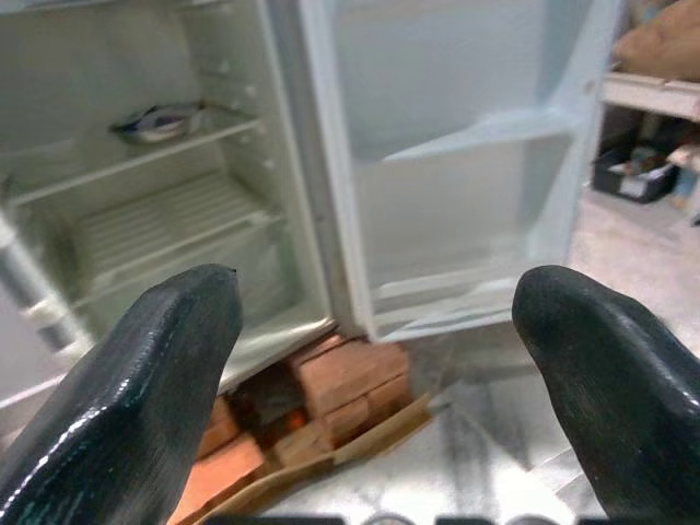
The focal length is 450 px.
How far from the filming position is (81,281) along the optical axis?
690 millimetres

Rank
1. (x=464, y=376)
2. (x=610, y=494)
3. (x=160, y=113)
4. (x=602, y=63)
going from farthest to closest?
(x=464, y=376) → (x=160, y=113) → (x=602, y=63) → (x=610, y=494)

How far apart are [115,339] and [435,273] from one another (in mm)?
691

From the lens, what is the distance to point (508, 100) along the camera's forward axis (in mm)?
624

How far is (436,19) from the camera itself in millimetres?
532

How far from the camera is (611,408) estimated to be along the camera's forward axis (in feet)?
0.229

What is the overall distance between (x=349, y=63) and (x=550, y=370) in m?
0.528

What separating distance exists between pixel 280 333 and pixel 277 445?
259mm

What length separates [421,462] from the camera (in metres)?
0.877

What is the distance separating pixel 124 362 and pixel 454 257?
70.9 centimetres

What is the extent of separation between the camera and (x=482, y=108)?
0.626 meters

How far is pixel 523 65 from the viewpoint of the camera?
0.598 meters

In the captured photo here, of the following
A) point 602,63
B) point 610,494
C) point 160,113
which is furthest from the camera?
point 160,113

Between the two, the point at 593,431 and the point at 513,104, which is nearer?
the point at 593,431

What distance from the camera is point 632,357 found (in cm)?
6.6

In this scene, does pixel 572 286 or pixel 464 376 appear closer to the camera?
pixel 572 286

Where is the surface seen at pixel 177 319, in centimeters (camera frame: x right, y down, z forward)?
(-2.8, 0.9, 7.0)

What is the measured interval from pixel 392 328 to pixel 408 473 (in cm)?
31.7

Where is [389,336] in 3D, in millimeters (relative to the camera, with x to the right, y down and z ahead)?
(67, 123, 771)

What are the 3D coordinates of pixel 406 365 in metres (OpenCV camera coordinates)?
(0.111, 0.202, 0.893)

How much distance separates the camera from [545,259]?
75.8cm

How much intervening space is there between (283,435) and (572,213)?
0.719 metres
